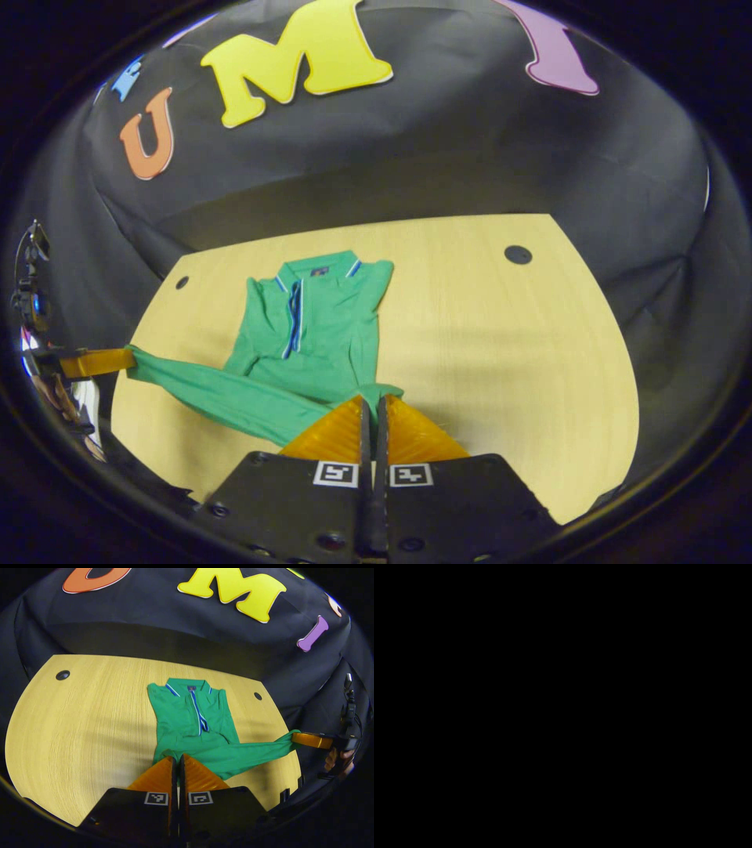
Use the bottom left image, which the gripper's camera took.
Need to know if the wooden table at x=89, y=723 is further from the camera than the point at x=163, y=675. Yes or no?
no

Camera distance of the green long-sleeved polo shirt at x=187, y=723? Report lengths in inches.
10 in

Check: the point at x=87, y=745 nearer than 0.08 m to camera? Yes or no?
no

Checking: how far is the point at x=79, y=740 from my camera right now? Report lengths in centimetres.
17 cm

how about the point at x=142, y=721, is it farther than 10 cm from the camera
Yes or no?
yes

